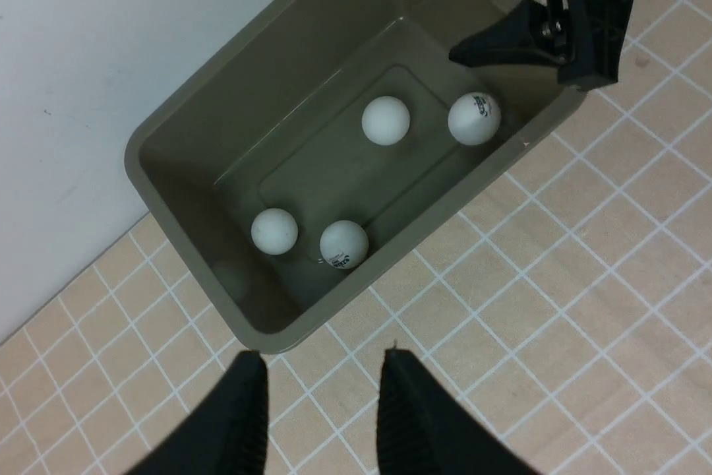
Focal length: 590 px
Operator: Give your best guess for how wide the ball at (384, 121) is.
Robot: Approximately 1.6 inches
